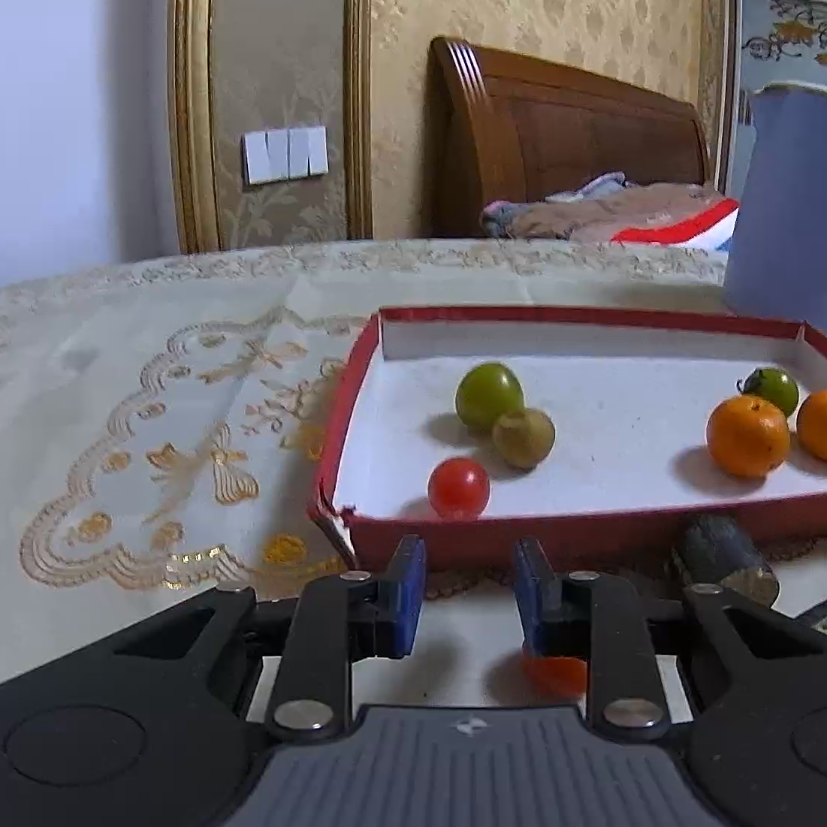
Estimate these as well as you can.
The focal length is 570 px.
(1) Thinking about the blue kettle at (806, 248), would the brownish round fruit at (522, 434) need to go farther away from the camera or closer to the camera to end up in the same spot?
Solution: Farther.
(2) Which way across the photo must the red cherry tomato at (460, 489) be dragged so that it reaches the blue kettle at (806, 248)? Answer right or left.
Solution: Right.
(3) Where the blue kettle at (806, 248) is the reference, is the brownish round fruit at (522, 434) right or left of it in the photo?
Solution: Left.
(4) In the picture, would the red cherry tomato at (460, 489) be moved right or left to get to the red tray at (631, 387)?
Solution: Right.
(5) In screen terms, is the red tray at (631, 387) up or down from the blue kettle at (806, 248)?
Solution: Down.
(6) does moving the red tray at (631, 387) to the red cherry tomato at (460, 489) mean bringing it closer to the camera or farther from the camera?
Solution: Closer.
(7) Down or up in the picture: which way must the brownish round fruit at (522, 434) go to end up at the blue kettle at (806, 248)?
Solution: Up.
